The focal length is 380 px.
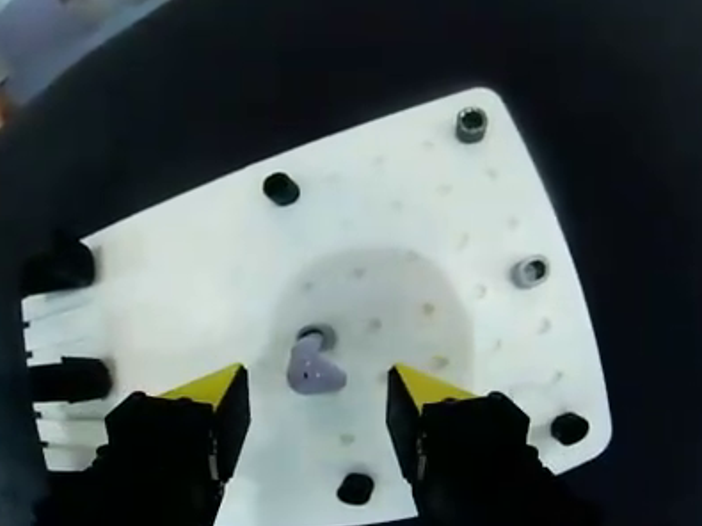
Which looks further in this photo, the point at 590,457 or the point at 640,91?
the point at 640,91

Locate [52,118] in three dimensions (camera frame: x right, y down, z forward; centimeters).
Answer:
(-24.0, -11.2, 21.5)

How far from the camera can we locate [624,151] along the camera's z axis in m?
0.129

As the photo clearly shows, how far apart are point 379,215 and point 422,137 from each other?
0.124 ft

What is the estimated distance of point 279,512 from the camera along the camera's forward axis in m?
0.130

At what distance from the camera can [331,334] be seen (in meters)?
0.138

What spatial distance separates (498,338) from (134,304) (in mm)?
159

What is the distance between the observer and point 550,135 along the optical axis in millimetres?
138

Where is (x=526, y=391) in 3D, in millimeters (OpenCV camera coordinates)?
(63, 47, 119)

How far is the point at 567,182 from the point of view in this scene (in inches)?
5.26

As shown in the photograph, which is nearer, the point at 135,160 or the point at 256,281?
the point at 256,281

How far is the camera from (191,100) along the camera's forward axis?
0.590 ft

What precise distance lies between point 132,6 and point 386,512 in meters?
2.070

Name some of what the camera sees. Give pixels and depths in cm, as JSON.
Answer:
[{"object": "small lavender earbud", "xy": [311, 368], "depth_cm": 10.8}, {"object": "board", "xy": [393, 203], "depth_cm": 14.2}]

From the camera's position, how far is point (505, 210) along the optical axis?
132 mm

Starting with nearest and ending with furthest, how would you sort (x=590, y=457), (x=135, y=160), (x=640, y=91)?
1. (x=590, y=457)
2. (x=640, y=91)
3. (x=135, y=160)

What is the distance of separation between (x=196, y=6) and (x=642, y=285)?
0.998 ft

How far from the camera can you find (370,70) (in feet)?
0.526
